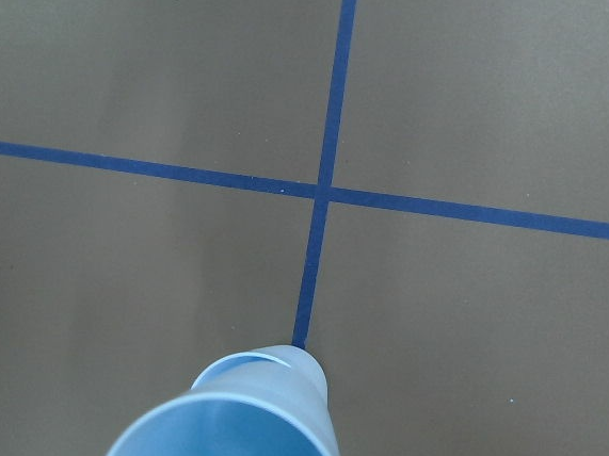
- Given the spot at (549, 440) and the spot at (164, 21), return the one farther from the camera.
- the spot at (164, 21)
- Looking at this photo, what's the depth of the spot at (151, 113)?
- about 14.4in
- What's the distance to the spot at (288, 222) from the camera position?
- about 13.5in
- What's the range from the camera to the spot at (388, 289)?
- about 12.9in
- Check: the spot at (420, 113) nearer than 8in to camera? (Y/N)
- N
